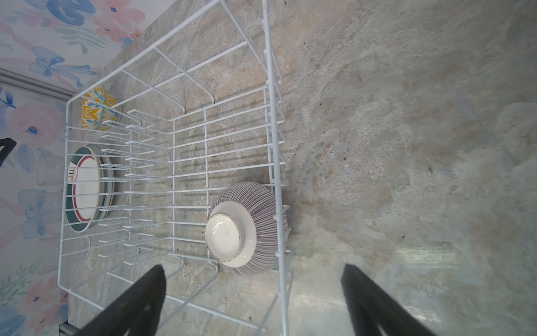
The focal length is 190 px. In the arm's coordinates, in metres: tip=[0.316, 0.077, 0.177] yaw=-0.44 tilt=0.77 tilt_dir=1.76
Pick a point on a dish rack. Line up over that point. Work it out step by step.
Dish rack: at (181, 148)
Spot straight below the gripper: (285, 250)
Error right in the picture ~ -0.250 m
Error up in the picture ~ 0.123 m
Picture right, in the arm's axes = (cos(yaw), sin(yaw)) = (cos(-0.44), sin(-0.44)) = (0.905, -0.426)
Picture up, in the arm's axes = (-sin(yaw), cos(yaw)) = (0.426, 0.905)
Move = error right * picture right + error up * picture up = -0.250 * (0.905, -0.426) + 0.123 * (0.426, 0.905) = (-0.174, 0.218) m
Target = tip + move = (0.316, 0.077) + (-0.174, 0.218) = (0.142, 0.295) m
Distance to move = sqrt((-0.174)**2 + 0.218**2) = 0.279 m
Lined up already (within 0.02 m)? 0.279 >= 0.02, so no
